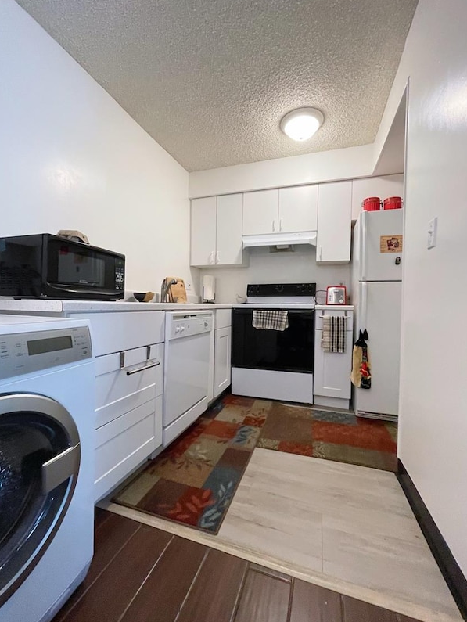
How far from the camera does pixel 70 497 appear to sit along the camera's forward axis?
706 millimetres

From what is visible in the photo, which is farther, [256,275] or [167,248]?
[256,275]

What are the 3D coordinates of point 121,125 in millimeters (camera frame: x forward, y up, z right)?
(1964, 1431, -865)

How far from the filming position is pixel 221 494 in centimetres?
124

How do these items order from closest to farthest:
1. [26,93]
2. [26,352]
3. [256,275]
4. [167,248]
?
1. [26,352]
2. [26,93]
3. [167,248]
4. [256,275]

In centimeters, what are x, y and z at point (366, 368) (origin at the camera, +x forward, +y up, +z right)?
(211, -47, 107)

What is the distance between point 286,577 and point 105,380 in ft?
3.10

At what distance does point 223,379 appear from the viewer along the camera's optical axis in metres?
2.38

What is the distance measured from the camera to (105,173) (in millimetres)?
1825

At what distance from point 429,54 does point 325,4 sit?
600 millimetres

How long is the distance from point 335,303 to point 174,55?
2270mm

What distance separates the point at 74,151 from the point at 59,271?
968 mm

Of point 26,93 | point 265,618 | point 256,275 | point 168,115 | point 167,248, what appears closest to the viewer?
point 265,618

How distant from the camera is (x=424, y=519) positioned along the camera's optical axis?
3.50 ft

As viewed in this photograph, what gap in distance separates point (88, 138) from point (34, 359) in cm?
173

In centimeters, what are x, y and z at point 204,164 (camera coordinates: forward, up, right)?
(284, 162, -32)

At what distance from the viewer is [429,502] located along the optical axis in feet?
3.39

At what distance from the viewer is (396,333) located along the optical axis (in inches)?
82.0

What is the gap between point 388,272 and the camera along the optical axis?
6.86ft

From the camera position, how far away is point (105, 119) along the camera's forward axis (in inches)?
71.6

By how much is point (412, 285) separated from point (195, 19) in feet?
5.86

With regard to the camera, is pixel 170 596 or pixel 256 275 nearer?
pixel 170 596

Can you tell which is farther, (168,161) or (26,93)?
(168,161)
